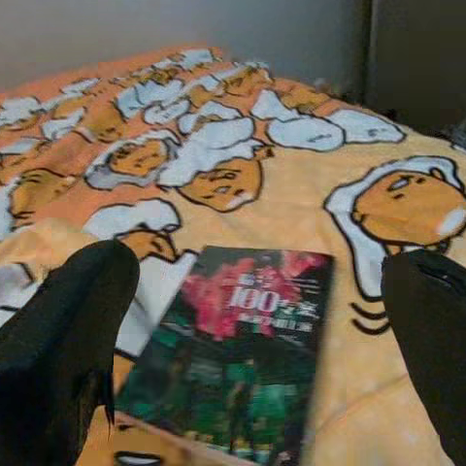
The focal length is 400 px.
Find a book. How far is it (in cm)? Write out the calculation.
Pixel: (242, 349)
Edge pixels: (156, 329), (316, 365)
Size in pixels = sqrt((316 - 156)^2 + (365 - 329)^2) = 164 px
Real size: about 13.1 cm
Distance from the camera = focal length * real size / size in pixels = 400 * 13.1 / 164 = 32.0 cm
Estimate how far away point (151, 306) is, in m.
0.360
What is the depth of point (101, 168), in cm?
64.0
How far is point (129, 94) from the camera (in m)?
0.867
